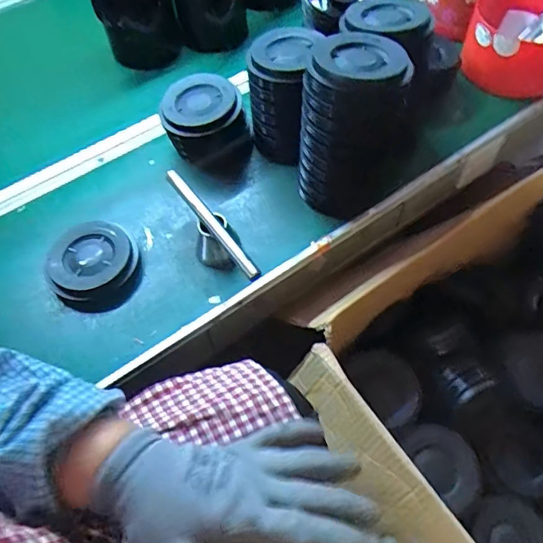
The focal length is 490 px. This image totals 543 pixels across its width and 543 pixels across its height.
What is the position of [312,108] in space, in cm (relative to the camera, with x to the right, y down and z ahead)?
(5.2, -20.7, 62.0)

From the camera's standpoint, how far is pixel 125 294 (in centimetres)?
63.2

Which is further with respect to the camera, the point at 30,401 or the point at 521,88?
the point at 521,88

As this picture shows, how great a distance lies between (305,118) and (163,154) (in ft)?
0.784

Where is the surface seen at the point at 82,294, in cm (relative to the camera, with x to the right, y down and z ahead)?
(-23.8, 2.8, 61.5)

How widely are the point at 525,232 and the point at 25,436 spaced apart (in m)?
0.818

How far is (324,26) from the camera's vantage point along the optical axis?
0.795 metres

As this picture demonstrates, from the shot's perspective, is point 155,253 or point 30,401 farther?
point 155,253

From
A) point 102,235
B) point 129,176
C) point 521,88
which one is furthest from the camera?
point 521,88

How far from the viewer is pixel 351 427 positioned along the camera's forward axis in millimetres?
591

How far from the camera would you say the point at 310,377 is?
63.1 cm

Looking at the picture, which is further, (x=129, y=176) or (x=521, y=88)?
(x=521, y=88)

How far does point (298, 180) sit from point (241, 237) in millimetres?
141

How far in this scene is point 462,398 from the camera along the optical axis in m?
0.686

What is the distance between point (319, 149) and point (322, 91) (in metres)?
0.086

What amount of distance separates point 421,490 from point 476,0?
0.782 m

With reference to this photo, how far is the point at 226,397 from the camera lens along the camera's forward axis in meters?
0.450

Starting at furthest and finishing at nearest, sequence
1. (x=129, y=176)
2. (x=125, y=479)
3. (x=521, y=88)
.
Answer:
(x=521, y=88) → (x=129, y=176) → (x=125, y=479)

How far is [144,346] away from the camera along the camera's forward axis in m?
0.598

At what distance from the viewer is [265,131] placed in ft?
2.472

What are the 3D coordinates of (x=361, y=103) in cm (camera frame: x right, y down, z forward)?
(10.8, -20.2, 58.6)

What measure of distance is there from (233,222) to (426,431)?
40.4 cm

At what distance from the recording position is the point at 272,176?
74.7 centimetres
